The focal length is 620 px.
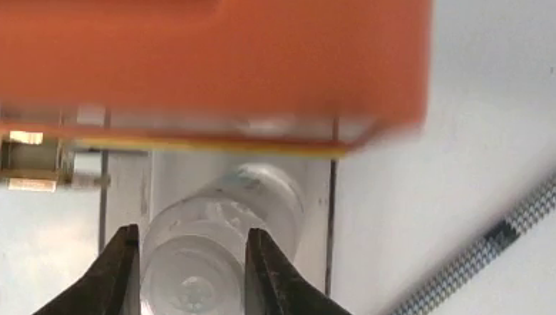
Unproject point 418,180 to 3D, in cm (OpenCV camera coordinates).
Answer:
(5.6, 0.9, 26.1)

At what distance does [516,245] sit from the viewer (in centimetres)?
25.8

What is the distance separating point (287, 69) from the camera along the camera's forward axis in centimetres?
4.4

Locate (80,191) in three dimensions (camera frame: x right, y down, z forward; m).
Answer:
(-0.090, 0.015, 0.270)

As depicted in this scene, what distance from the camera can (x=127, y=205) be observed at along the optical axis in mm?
268

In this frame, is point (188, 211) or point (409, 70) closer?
point (409, 70)

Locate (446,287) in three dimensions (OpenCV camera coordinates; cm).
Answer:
(6.7, 5.3, 25.7)

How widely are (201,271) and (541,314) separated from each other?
0.167 m

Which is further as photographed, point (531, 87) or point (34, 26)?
point (531, 87)

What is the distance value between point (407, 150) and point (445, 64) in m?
0.038

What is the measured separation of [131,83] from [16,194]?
0.252 meters

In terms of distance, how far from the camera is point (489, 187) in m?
0.259

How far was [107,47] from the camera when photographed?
46 mm

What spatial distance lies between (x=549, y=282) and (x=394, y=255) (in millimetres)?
60

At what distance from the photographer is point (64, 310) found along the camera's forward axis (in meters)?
0.091

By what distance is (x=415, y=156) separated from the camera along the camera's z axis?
0.261 metres

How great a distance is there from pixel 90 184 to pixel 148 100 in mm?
228

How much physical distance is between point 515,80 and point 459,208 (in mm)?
56

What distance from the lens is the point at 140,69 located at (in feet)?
0.150

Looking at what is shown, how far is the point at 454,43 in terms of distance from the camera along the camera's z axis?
261 mm

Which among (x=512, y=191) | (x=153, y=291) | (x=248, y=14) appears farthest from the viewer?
(x=512, y=191)

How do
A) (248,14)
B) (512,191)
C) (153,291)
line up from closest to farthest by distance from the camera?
(248,14), (153,291), (512,191)

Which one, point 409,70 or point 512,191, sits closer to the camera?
point 409,70
